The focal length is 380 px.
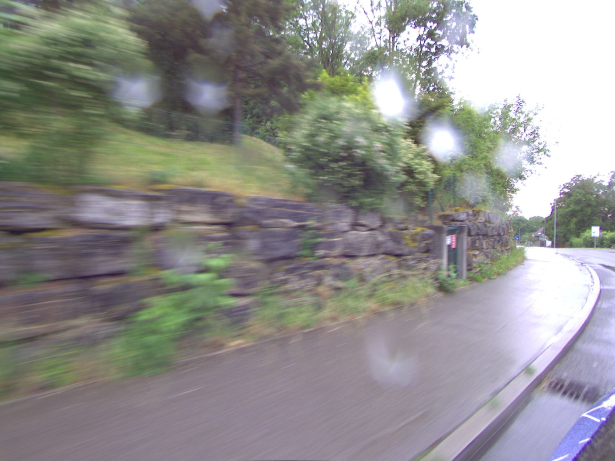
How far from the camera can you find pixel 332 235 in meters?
5.98

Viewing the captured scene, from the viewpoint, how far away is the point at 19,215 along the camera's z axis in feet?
10.5

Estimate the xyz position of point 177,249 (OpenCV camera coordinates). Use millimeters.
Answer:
(-1430, 195, 4118)

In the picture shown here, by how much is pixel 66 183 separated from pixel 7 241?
0.95 meters

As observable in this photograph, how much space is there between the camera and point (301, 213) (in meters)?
5.67

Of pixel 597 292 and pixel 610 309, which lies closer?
pixel 610 309

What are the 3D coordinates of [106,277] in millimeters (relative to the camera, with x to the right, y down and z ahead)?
(-1970, 442, 3657)

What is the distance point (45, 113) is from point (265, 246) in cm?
280

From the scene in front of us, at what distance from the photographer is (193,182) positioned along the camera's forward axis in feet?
16.2

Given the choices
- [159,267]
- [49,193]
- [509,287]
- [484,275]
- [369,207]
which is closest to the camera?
[49,193]

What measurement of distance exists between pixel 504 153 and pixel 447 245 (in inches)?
452

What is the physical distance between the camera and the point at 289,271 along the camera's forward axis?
5156 millimetres

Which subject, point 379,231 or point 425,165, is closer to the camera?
point 379,231

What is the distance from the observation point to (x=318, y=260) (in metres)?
5.91

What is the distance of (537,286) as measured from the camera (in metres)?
9.27

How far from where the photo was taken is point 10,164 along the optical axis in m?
3.34

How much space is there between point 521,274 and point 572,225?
8672cm

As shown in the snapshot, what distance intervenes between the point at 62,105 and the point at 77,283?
1781mm

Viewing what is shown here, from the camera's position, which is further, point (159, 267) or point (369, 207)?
point (369, 207)

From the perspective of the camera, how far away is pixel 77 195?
11.8 ft

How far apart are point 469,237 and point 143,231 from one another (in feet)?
28.7

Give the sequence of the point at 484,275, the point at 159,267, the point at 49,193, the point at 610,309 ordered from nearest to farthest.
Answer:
the point at 49,193, the point at 159,267, the point at 610,309, the point at 484,275

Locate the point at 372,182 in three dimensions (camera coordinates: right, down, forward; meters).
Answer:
(1.13, -0.80, 6.70)
